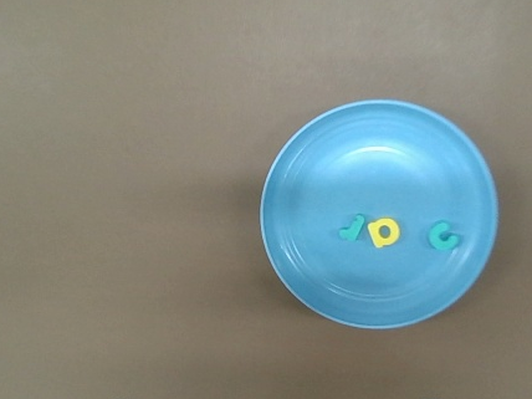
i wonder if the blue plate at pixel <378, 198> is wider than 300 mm No.
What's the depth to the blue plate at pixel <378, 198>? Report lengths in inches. 16.7 in.
